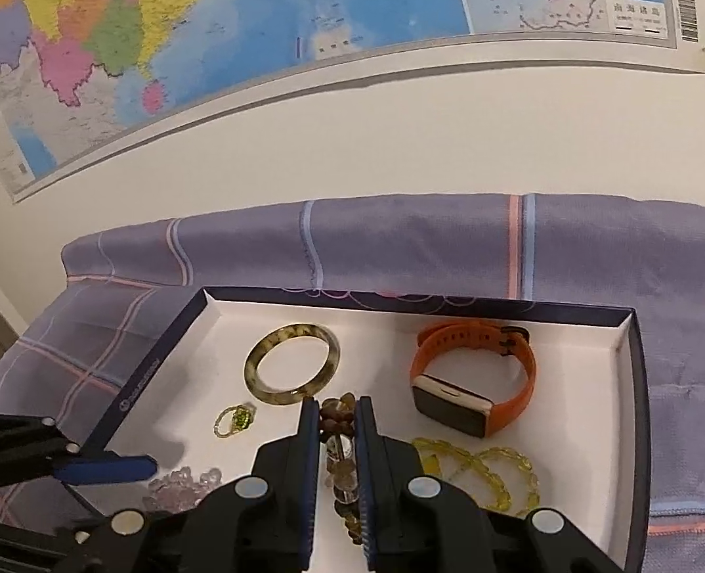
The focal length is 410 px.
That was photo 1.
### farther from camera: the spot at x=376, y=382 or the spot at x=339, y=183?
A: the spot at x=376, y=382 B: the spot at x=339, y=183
B

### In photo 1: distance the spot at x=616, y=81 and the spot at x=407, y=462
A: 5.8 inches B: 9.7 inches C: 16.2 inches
B

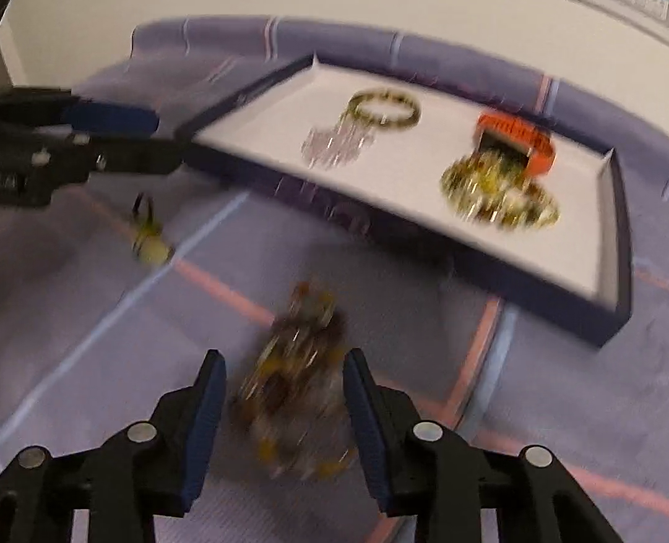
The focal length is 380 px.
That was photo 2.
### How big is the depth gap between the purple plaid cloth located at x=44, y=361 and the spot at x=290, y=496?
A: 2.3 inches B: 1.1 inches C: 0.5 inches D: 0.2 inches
B

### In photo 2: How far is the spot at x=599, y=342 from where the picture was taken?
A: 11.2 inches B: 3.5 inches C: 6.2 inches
C

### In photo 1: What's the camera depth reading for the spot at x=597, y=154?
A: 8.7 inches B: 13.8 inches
A

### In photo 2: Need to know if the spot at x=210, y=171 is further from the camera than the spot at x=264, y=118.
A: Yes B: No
B

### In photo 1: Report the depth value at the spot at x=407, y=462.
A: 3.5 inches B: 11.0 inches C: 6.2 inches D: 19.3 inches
A

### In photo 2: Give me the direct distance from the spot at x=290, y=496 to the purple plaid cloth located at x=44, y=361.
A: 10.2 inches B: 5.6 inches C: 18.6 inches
B

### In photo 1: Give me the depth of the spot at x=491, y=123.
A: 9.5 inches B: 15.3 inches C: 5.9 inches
A

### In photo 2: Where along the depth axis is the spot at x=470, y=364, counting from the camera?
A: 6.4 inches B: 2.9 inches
A

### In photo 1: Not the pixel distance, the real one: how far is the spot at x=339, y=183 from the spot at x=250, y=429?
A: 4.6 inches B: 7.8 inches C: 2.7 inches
B

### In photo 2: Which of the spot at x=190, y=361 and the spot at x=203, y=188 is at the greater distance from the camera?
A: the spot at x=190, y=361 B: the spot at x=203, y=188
B

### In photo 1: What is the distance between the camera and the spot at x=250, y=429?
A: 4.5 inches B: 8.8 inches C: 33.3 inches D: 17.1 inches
B

